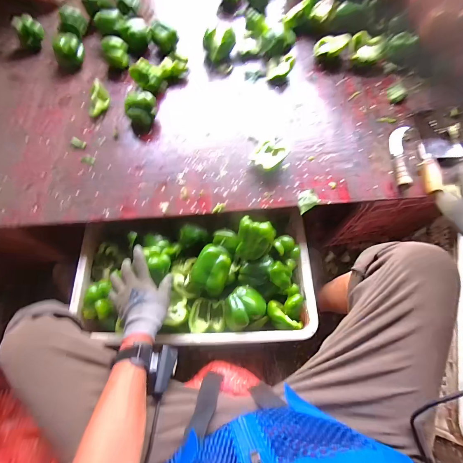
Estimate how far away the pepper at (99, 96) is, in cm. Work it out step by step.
Edge pixels: (97, 78), (94, 119)
Physical span ≈ 10.5 cm
Apparent span = √((97 − 94)² + (119 − 78)²) = 41 px
Focal length ≈ 270 px
Depth = focal length × physical span / apparent span = 270 × 10.5 / 41 = 69.1 cm
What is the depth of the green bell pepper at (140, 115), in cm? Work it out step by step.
Edge pixels: (140, 90), (140, 135)
Physical span ≈ 11.1 cm
Apparent span = 135 − 90 = 45 px
Depth = focal length × physical span / apparent span = 270 × 11.1 / 45 = 66.6 cm
